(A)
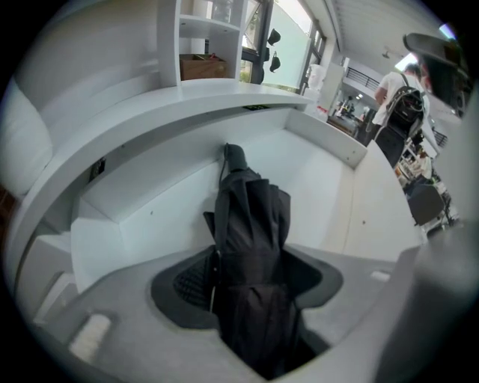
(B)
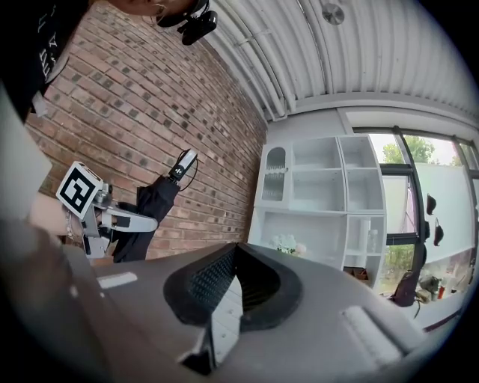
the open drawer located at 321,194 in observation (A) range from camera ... 192 millimetres
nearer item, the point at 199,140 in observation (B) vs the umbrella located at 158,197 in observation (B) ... the umbrella located at 158,197 in observation (B)
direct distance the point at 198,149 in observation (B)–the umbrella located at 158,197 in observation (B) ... 508 millimetres
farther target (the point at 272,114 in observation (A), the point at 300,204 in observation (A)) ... the point at 272,114 in observation (A)
